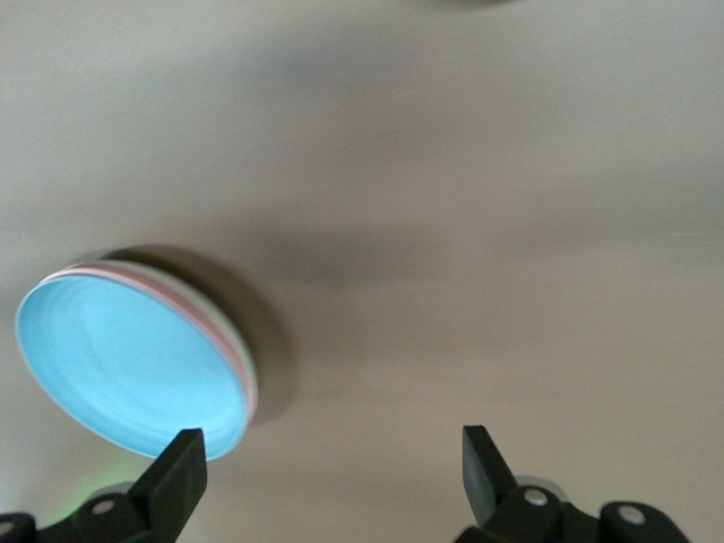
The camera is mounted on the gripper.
Q1. State the distance between the gripper fingertips and the light blue plate @ [131, 370]. In inches, please.
A1. ~11.4 inches.

